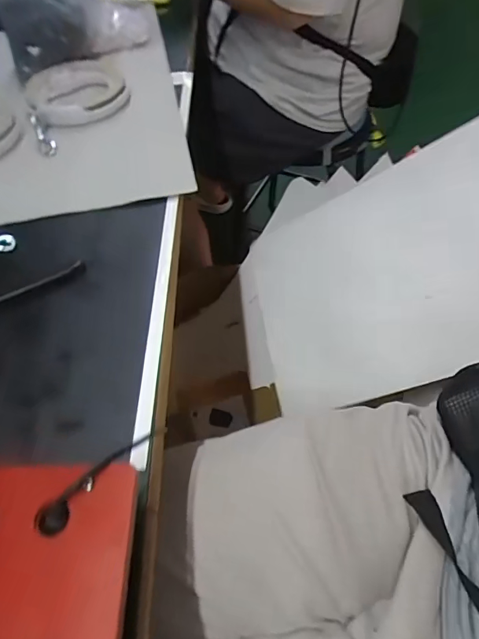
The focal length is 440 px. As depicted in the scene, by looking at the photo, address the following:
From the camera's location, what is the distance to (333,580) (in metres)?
0.346

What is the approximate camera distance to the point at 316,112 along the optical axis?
875 millimetres

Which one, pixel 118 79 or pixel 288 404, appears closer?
pixel 118 79

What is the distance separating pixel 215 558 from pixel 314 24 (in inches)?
31.90

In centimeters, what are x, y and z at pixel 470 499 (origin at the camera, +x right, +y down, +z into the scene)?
(19.2, 14.9, 36.4)

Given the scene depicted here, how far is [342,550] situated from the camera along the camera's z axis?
13.77 inches

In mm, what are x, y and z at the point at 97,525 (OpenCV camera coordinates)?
(-74, 108, 229)

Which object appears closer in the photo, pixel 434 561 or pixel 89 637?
pixel 89 637

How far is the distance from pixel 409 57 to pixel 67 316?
902mm

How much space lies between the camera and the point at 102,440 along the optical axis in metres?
0.294

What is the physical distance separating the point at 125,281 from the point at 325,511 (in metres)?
0.260

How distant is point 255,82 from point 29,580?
85.9 cm

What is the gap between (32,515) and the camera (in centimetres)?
23.3

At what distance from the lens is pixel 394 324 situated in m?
0.671

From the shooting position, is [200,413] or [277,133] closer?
[277,133]

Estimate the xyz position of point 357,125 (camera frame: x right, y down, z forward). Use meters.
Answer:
(0.255, -0.417, 0.944)

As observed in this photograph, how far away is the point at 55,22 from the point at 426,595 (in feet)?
2.431

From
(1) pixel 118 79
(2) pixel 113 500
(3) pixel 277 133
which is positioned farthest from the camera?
(3) pixel 277 133

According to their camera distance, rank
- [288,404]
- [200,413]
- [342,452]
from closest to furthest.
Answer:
1. [342,452]
2. [288,404]
3. [200,413]

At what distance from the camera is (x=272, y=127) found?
879mm

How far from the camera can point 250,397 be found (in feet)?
3.117

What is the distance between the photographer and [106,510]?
233 millimetres

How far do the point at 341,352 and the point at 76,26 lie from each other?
60.5cm
